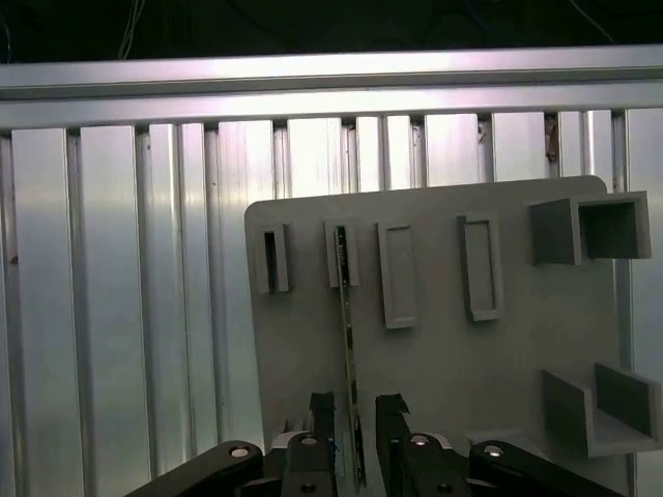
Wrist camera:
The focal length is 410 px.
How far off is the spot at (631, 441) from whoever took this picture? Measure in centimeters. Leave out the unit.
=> 19.7
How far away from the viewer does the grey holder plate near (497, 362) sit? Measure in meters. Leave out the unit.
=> 0.231
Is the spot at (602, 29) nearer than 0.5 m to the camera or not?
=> no
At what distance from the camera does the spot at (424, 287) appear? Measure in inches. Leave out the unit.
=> 9.1
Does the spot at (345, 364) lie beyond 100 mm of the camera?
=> yes
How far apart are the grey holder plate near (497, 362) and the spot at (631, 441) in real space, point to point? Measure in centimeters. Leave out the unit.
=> 6.8
